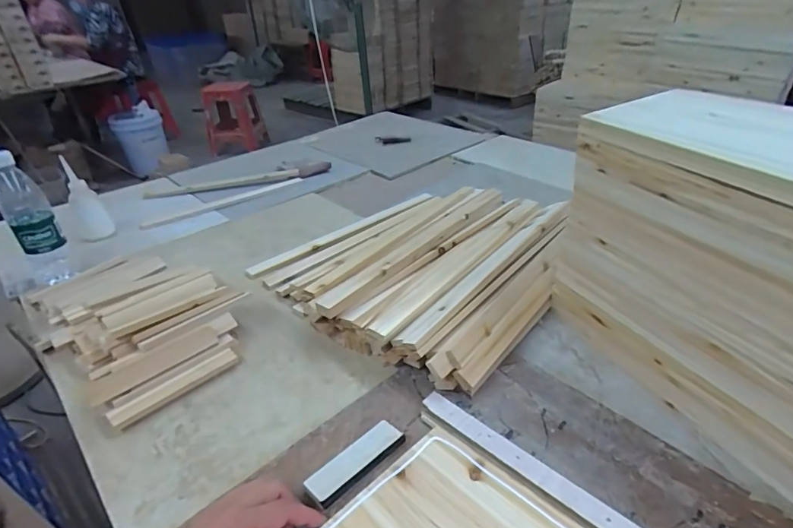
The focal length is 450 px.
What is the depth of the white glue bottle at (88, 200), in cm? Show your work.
Edge pixels: (62, 155), (86, 241)
Real size: about 18.3 cm
Apparent size = sqrt((86 - 62)^2 + (241 - 155)^2) = 89 px
Distance from the camera = focal length * real size / apparent size = 450 * 18.3 / 89 = 92.5 cm
